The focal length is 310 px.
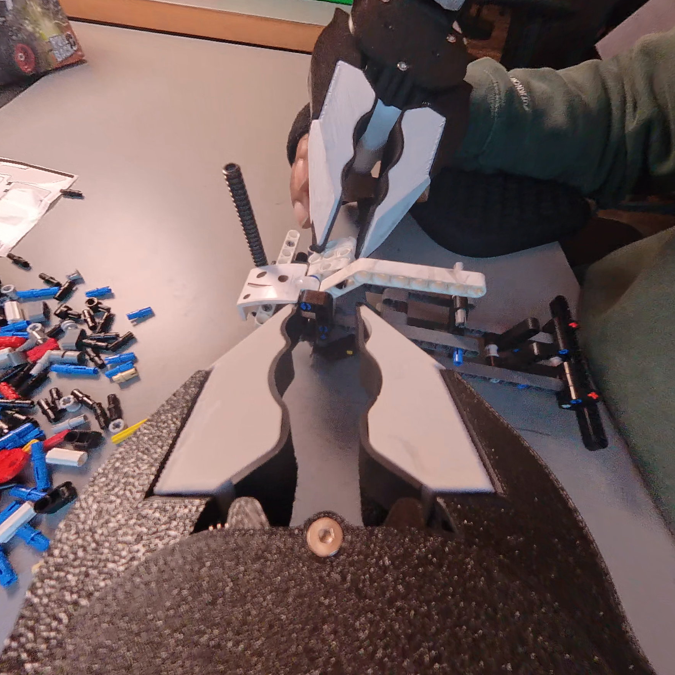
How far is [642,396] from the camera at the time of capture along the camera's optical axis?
0.626 feet

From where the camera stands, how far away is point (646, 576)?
0.160 meters

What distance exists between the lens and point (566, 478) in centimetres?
18.3

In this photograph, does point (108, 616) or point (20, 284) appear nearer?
point (108, 616)

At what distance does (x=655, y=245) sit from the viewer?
0.249 meters

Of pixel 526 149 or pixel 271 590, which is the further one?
pixel 526 149

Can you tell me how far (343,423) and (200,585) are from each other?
145 mm

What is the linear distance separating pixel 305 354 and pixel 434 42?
0.198 metres

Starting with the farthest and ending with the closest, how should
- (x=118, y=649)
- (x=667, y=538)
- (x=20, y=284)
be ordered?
(x=20, y=284) > (x=667, y=538) > (x=118, y=649)

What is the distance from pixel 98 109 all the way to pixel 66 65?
12.3 centimetres

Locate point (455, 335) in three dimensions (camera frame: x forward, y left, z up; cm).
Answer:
(17.7, -6.7, 0.1)

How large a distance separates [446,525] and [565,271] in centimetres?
30.0

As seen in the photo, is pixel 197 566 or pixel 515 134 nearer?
pixel 197 566

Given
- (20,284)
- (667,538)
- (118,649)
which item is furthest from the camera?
(20,284)

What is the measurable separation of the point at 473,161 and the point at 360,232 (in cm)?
20.9

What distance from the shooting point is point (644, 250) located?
0.249 meters

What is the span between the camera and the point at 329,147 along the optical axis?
155 mm

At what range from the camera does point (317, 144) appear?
0.156m

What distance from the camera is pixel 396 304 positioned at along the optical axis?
0.579ft

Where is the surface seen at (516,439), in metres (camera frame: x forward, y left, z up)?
(0.074, -0.043, -0.024)

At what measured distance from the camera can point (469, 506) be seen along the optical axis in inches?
2.39

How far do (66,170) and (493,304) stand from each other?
1.307 feet

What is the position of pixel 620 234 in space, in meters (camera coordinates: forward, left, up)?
(0.423, -0.383, 0.139)
